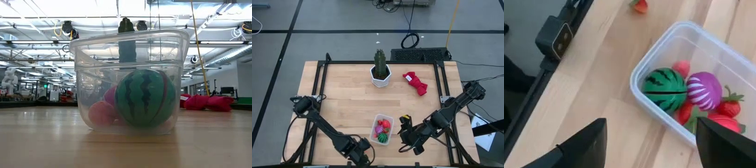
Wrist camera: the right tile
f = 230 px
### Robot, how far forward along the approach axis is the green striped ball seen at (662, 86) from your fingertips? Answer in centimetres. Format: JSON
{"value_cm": 16.6}

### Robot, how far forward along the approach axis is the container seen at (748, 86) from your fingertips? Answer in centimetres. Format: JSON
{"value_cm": 18.0}

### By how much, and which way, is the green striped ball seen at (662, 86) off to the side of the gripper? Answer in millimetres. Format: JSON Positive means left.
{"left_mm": -31}

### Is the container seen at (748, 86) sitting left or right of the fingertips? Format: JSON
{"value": "right"}

